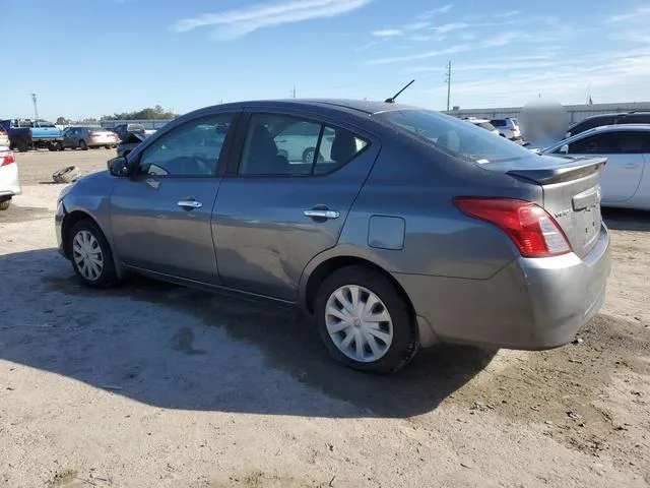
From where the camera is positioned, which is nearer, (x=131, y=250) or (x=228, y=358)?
(x=228, y=358)

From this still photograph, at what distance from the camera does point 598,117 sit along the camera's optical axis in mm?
13875

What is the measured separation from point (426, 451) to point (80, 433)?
71.3 inches

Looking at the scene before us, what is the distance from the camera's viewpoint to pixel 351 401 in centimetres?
338

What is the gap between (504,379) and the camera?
12.0 ft

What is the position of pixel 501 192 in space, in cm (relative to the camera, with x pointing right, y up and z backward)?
(94, 27, -308)

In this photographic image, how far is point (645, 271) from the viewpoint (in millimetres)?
6148

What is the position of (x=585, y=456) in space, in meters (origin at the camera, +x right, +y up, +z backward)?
(1.28, -1.04, -2.82)

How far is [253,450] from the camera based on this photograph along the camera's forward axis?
2.91m

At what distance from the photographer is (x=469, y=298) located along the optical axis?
315cm

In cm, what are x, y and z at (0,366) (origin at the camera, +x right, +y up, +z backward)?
(-217, -82, -386)

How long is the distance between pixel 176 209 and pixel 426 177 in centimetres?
212

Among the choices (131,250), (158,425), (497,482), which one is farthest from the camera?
(131,250)

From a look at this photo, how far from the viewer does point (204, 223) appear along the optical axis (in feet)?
14.2

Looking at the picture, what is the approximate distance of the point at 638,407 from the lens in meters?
3.30

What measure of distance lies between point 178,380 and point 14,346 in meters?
1.43

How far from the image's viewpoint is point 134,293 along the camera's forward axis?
5.38 meters

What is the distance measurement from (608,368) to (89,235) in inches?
176

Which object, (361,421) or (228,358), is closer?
(361,421)

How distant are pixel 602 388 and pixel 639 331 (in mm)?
1145

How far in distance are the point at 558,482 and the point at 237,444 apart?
5.09ft

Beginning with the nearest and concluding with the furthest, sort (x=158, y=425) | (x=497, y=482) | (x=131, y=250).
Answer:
(x=497, y=482), (x=158, y=425), (x=131, y=250)

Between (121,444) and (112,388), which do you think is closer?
(121,444)
